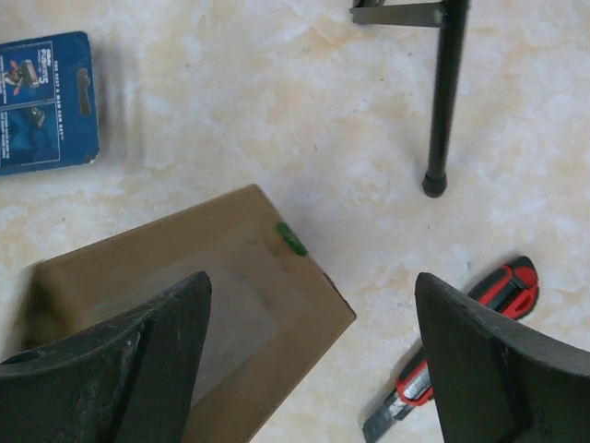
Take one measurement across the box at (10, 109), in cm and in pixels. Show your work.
True span ≈ 10.1 cm
Opposite edges: (2, 44), (19, 171)
Apparent span = sqrt((19 - 2)^2 + (171 - 44)^2) = 128 px
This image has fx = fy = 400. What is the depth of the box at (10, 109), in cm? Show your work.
Distance = focal length * true span / apparent span = 400 * 10.1 / 128 = 31.6 cm
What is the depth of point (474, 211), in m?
0.325
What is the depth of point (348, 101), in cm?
33.1
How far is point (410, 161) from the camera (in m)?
0.328
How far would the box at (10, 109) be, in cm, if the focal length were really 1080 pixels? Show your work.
Distance = focal length * true span / apparent span = 1080 * 10.1 / 128 = 85.2 cm
